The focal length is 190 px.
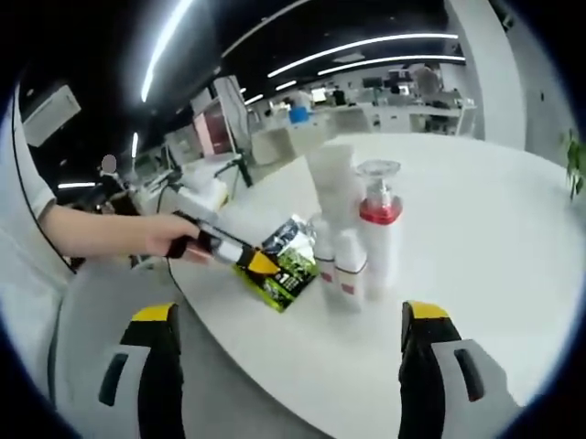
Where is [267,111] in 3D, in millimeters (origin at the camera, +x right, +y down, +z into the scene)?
(-568, -2881, 4479)

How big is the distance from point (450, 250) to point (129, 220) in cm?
49.6

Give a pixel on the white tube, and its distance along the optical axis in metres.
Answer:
(331, 183), 0.194 metres

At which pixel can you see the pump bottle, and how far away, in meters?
[377, 229], 0.169 meters

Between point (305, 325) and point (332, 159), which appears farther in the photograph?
point (305, 325)

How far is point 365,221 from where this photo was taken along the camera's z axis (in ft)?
0.577

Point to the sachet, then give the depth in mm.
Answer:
[286, 265], 305 mm

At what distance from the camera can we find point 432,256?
23.8cm

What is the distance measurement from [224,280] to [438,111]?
294.2cm

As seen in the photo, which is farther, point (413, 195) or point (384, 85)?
point (384, 85)

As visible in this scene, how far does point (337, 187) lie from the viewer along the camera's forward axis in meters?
0.192

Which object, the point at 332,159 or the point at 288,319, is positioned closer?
the point at 332,159

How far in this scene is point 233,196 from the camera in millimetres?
730

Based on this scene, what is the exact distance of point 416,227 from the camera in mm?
302

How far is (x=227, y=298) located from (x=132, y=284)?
38.1cm

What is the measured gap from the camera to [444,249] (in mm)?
238

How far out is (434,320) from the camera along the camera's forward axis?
0.210 feet

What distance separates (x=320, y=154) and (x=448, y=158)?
0.625 m

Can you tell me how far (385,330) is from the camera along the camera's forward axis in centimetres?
18.2

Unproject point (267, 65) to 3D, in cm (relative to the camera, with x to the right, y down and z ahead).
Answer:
(-53.3, -382.7, 361.1)
